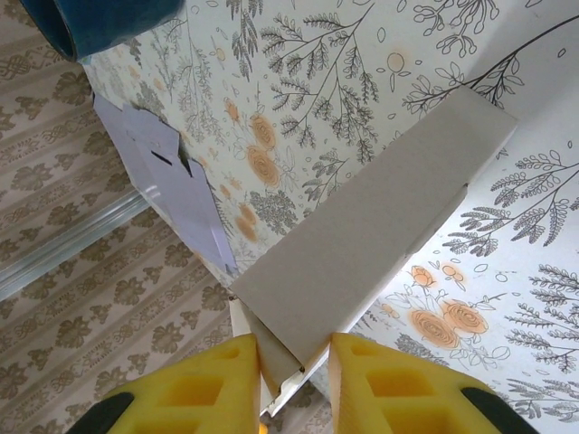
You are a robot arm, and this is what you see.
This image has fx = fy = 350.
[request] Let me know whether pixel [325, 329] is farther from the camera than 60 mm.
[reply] yes
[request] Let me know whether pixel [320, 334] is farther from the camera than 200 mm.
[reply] no
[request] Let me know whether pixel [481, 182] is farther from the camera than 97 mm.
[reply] yes
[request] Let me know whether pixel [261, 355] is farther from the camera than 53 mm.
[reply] yes
